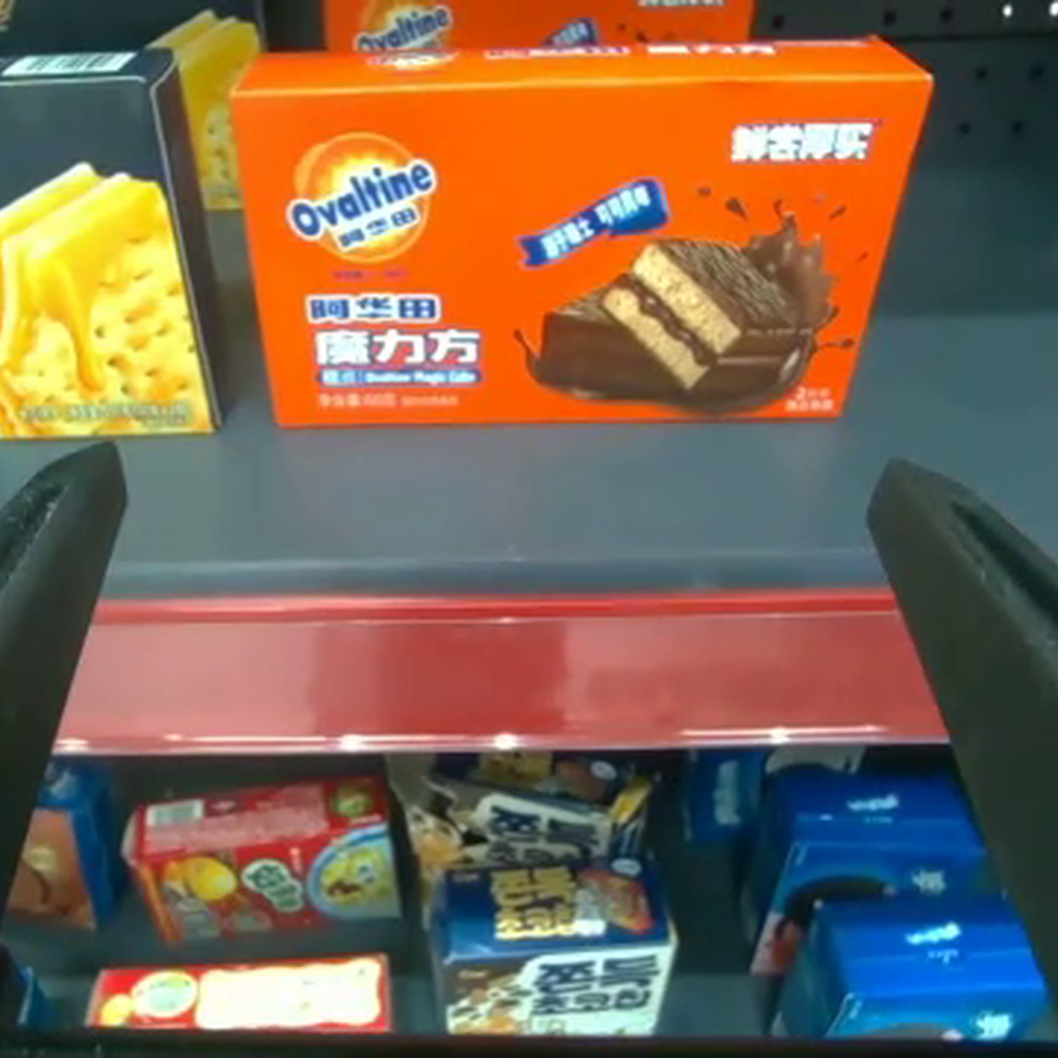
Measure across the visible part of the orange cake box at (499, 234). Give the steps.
Actual size ≈ 17.4 cm
Edges: (250, 239), (891, 228)
Size in the image = √((891 - 250)² + (239 - 228)²) = 641 px
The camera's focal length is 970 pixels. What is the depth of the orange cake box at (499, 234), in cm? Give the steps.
Depth = focal length · actual size / size in the image = 970 · 17.4 / 641 = 26.3 cm
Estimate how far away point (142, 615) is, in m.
0.248
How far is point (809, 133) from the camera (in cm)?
24.4
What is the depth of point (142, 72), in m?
0.241
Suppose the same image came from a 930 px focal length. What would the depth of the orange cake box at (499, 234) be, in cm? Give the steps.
Depth = focal length · actual size / size in the image = 930 · 17.4 / 641 = 25.2 cm
